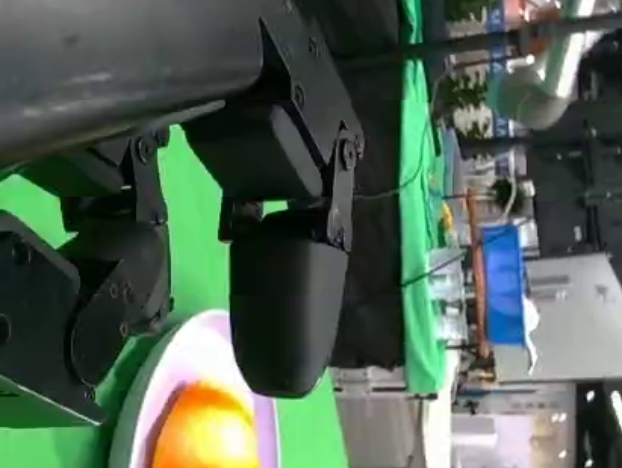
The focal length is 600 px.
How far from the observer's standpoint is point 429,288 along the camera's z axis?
111.0cm

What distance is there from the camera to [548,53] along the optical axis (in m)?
1.559

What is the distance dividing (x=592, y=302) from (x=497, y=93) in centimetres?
62.7

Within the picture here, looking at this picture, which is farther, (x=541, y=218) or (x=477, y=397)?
(x=477, y=397)

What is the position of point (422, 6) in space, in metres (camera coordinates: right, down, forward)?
(0.198, -0.406, 1.082)

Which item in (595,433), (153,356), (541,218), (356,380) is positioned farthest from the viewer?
(595,433)

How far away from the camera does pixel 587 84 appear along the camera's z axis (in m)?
5.771

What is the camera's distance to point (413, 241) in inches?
41.75

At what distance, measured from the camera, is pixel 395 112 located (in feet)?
3.174

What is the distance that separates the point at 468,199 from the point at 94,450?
1.264m

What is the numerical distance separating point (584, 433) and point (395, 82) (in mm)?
6076

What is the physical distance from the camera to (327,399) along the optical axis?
66.9 cm

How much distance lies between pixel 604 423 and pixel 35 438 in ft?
21.913

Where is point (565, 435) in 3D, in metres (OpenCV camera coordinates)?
(2.529, 2.018, 6.031)

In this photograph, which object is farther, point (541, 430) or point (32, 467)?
point (541, 430)

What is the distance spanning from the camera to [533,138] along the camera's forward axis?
252.2cm

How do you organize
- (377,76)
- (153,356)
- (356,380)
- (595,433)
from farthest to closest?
1. (595,433)
2. (356,380)
3. (377,76)
4. (153,356)

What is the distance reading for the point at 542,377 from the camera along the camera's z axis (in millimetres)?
1415

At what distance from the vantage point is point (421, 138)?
3.426ft

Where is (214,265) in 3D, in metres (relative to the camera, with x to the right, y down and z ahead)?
(-0.068, 0.022, 0.413)

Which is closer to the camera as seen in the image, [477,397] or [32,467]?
[32,467]

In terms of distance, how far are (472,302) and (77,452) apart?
1.027m

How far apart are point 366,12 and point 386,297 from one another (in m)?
0.502
